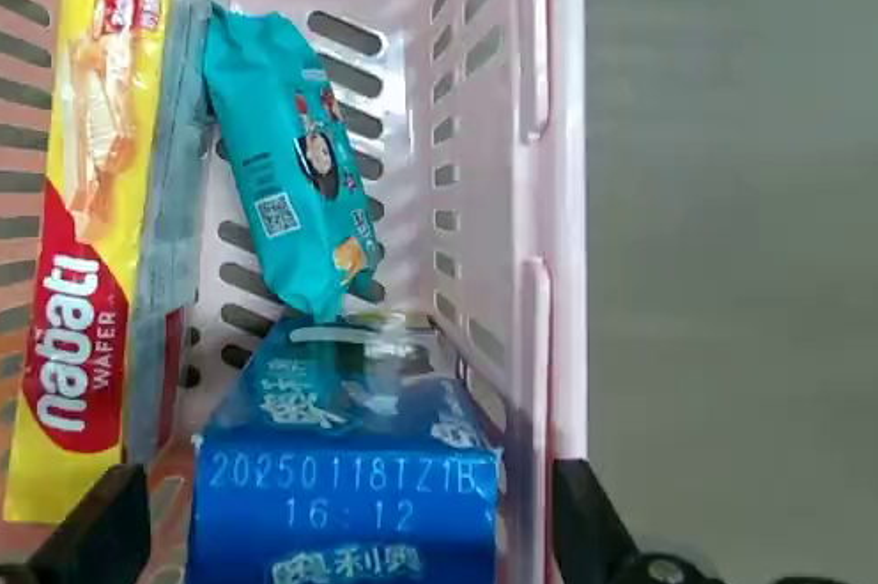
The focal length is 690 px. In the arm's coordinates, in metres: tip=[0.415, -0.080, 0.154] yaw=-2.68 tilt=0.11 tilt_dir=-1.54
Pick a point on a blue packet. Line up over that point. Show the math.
Blue packet: pixel (342, 498)
Where the gripper would land: (356, 466)
Gap right in the picture ~ -0.003 m
Gap up in the picture ~ 0.004 m
Picture right, in the arm's axes = (cos(yaw), sin(yaw)) = (cos(-2.68), sin(-2.68)) = (-0.895, -0.445)
Picture up, in the arm's axes = (-sin(yaw), cos(yaw)) = (0.445, -0.895)
Move = gap right * picture right + gap up * picture up = -0.003 * (-0.895, -0.445) + 0.004 * (0.445, -0.895) = (0.004, -0.002) m
New position = tip + move = (0.415, -0.080) + (0.004, -0.002) = (0.419, -0.082) m
Distance to move = sqrt(0.004**2 + (-0.002)**2) = 0.004 m
Already lined up (within 0.02 m)? 0.004 < 0.02, so yes
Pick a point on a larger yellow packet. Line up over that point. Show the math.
Larger yellow packet: pixel (100, 190)
Where the gripper would land: (356, 466)
Gap right in the picture ~ -0.077 m
Gap up in the picture ~ 0.065 m
Picture right, in the arm's axes = (cos(yaw), sin(yaw)) = (cos(-2.68), sin(-2.68)) = (-0.895, -0.445)
Picture up, in the arm's axes = (-sin(yaw), cos(yaw)) = (0.445, -0.895)
Move = gap right * picture right + gap up * picture up = -0.077 * (-0.895, -0.445) + 0.065 * (0.445, -0.895) = (0.098, -0.024) m
New position = tip + move = (0.415, -0.080) + (0.098, -0.024) = (0.513, -0.104) m
Distance to move = sqrt(0.098**2 + (-0.024)**2) = 0.101 m
Already lined up (within 0.02 m)? 0.101 >= 0.02, so no
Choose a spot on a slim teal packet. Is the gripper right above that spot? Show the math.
Slim teal packet: pixel (294, 177)
Where the gripper would land: (356, 466)
Gap right in the picture ~ -0.024 m
Gap up in the picture ~ 0.071 m
Picture right, in the arm's axes = (cos(yaw), sin(yaw)) = (cos(-2.68), sin(-2.68)) = (-0.895, -0.445)
Picture up, in the arm's axes = (-sin(yaw), cos(yaw)) = (0.445, -0.895)
Move = gap right * picture right + gap up * picture up = -0.024 * (-0.895, -0.445) + 0.071 * (0.445, -0.895) = (0.053, -0.053) m
New position = tip + move = (0.415, -0.080) + (0.053, -0.053) = (0.468, -0.133) m
Distance to move = sqrt(0.053**2 + (-0.053)**2) = 0.075 m
Lined up (within 0.02 m)? 0.075 >= 0.02, so no
